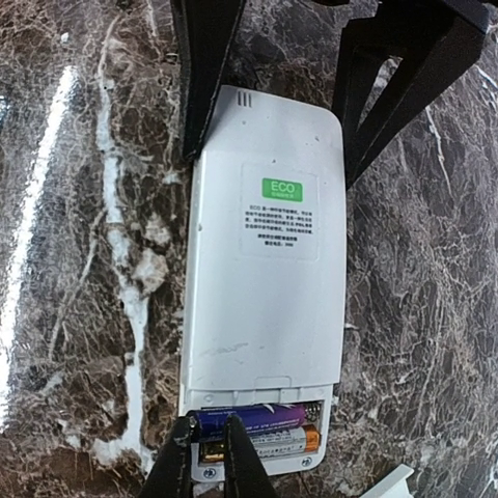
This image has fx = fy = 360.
Horizontal side of the gold battery at (293, 441) where the fingertips appear: left
The sideways direction that takes the gripper away from the purple battery at (260, 419) is left.
